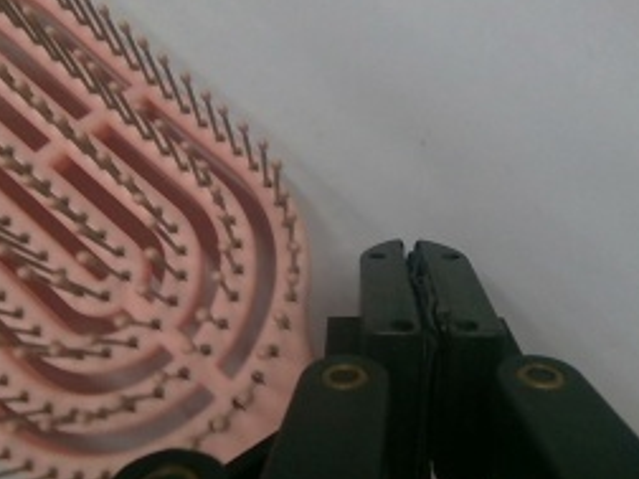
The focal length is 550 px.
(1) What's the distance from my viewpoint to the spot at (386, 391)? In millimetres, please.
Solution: ~67 mm.
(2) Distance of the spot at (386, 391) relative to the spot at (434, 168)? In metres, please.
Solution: ~0.068 m.
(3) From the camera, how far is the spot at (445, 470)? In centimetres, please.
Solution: ~7.5 cm.
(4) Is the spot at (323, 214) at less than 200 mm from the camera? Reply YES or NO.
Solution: YES.
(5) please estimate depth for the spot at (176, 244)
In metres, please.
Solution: ~0.099 m.
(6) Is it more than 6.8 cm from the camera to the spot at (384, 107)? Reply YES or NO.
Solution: YES.
